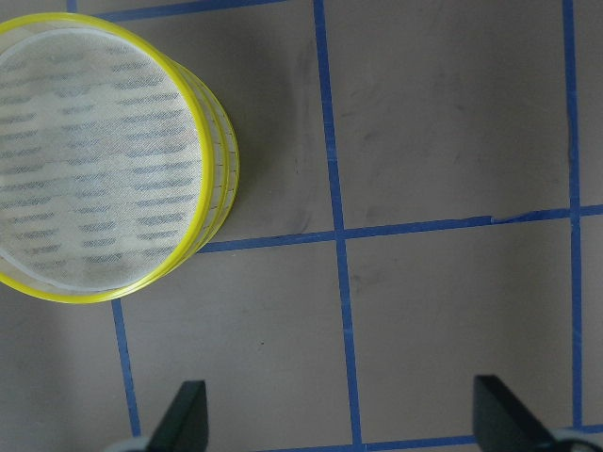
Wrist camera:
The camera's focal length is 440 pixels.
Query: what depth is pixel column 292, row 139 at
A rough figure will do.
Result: About 44 cm
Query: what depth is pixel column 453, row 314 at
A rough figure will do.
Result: About 46 cm
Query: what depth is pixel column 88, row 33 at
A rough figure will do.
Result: About 34 cm
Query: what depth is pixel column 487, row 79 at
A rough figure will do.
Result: About 42 cm
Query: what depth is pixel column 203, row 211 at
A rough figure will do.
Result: About 33 cm
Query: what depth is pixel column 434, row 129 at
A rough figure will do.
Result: About 43 cm
